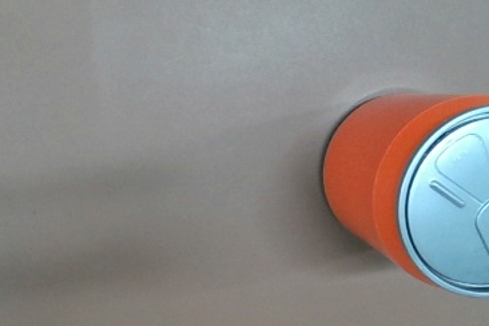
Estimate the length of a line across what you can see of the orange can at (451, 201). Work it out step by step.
True span ≈ 16.5 cm
Opposite edges: (425, 281), (487, 95)
Span in the image = √((487 − 425)² + (281 − 95)²) = 196 px
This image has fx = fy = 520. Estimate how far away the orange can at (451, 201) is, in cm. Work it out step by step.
Distance from the camera = focal length × true span / span in the image = 520 × 16.5 / 196 = 43.8 cm
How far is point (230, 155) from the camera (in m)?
0.62
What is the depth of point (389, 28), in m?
0.59
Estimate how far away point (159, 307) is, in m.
0.66
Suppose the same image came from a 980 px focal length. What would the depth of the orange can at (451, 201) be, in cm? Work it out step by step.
Distance from the camera = focal length × true span / span in the image = 980 × 16.5 / 196 = 82.5 cm
